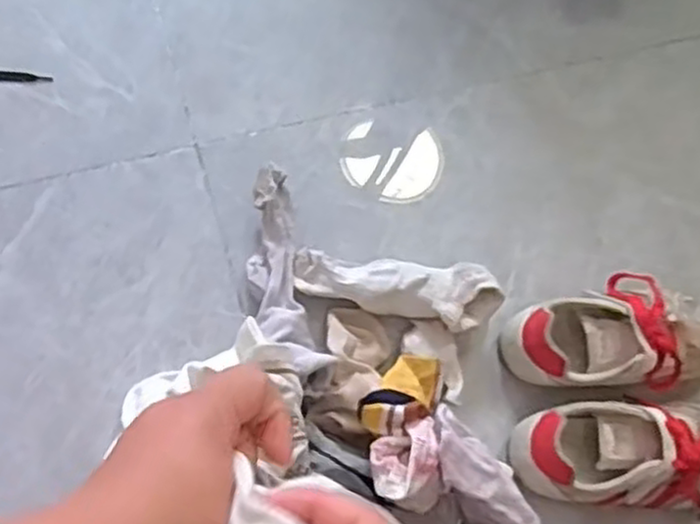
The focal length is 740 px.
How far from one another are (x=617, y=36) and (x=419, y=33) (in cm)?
23.3

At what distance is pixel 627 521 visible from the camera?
739 millimetres

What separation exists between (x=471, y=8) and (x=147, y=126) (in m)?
0.41

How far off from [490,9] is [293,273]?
1.406 feet

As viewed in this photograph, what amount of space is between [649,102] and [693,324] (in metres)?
0.29

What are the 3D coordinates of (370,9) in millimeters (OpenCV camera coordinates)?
(22, -297, 871)

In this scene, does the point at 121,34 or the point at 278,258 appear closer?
the point at 278,258

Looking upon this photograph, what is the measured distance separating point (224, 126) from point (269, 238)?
15.2cm

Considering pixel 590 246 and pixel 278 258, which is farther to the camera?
pixel 590 246

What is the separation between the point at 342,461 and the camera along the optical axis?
644 millimetres

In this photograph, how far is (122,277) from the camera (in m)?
0.70

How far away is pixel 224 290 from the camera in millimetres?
720

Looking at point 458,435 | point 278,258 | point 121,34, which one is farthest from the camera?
point 121,34

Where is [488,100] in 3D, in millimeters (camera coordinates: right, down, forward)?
(148, -181, 856)

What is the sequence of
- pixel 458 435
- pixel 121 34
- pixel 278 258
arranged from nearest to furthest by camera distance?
pixel 458 435
pixel 278 258
pixel 121 34

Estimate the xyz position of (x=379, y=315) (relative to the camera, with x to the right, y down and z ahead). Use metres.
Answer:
(0.025, 0.051, 0.732)

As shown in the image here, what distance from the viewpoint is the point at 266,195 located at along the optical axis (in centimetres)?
71.3

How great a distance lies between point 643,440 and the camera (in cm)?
68.9

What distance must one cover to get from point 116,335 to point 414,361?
10.93 inches

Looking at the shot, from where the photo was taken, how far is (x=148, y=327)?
69.2 centimetres

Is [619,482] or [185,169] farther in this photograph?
[185,169]

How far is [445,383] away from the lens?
2.258 ft

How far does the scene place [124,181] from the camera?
0.73m
